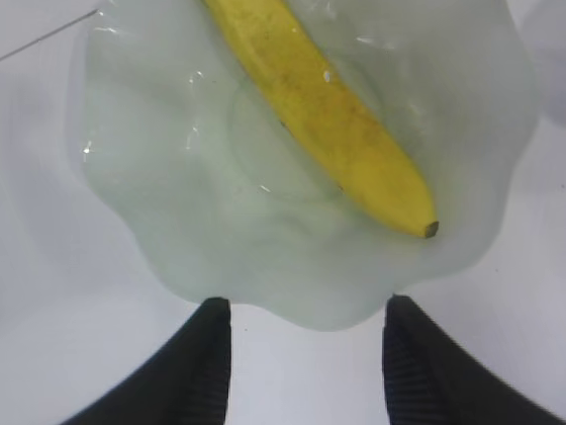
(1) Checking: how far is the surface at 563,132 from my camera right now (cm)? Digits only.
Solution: 28
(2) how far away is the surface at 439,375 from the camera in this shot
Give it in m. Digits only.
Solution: 0.08
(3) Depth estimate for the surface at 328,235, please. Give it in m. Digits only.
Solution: 0.28
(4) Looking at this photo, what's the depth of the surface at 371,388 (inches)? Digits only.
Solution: 11
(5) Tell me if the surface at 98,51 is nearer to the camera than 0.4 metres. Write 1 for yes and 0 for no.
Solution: 1
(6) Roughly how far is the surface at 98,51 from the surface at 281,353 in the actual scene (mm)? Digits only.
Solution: 186
